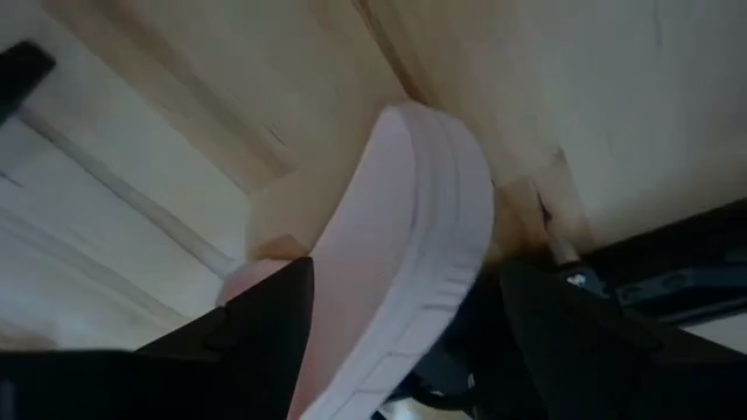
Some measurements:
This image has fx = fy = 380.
Locate the lone pink slide and estimate the distance from the camera (inches).
Answer:
409,235, 4 inches
